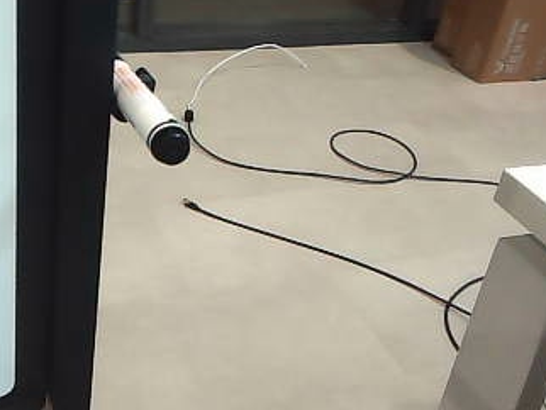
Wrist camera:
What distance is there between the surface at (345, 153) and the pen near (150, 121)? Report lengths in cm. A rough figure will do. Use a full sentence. distance from the surface at (345, 153) to the pen near (150, 121) is roughly 189 centimetres
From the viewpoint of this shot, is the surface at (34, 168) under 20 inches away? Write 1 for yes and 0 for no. 1
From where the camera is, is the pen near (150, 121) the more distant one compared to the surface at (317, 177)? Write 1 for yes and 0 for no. 0
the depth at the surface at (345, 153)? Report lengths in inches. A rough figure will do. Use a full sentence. The distance between the lens and the surface at (345, 153) is 85 inches.
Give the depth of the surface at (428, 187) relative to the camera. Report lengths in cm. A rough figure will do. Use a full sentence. The surface at (428, 187) lies at roughly 205 centimetres from the camera.
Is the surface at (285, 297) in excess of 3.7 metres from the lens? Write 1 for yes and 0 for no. 0
